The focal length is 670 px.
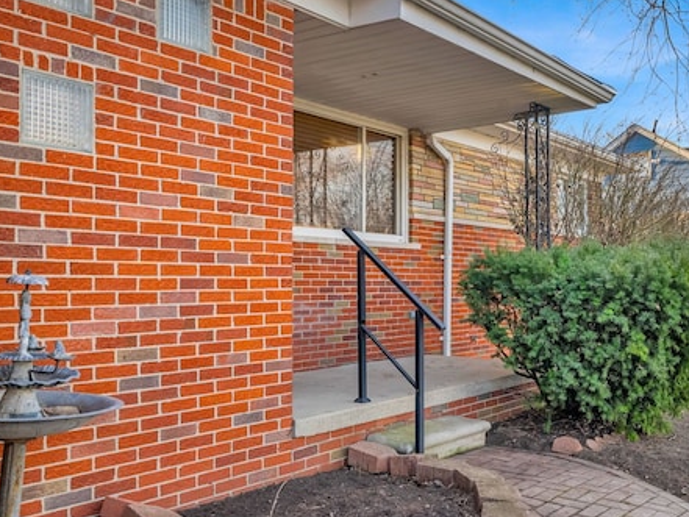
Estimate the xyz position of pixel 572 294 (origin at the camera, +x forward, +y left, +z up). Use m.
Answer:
(4.71, -1.66, -0.26)

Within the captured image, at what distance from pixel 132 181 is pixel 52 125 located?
0.38 meters

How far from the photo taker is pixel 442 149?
7191 millimetres

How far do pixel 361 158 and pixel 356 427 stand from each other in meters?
3.24

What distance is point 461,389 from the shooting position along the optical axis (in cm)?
500

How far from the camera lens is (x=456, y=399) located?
195 inches

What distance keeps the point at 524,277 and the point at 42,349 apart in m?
3.62

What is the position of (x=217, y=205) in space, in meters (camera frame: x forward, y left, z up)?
(3.36, 0.62, 0.26)

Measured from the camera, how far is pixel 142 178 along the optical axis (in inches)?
121

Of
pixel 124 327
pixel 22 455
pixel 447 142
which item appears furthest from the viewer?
pixel 447 142

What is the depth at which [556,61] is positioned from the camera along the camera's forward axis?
515 centimetres

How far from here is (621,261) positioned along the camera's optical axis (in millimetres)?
4721

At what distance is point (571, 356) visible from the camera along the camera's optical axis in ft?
15.5

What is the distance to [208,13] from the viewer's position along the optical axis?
11.1 ft

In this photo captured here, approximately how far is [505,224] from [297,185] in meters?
3.35

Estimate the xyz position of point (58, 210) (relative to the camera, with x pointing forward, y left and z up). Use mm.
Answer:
(2815, 1146, 193)

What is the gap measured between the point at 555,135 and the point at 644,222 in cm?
195

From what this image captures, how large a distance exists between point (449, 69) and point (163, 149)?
8.48 feet

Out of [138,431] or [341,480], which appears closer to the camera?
[138,431]

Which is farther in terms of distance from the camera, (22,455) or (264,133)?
(264,133)

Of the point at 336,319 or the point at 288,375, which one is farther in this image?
the point at 336,319

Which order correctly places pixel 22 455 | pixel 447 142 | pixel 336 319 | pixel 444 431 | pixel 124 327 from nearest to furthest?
1. pixel 22 455
2. pixel 124 327
3. pixel 444 431
4. pixel 336 319
5. pixel 447 142

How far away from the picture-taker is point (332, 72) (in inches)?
203
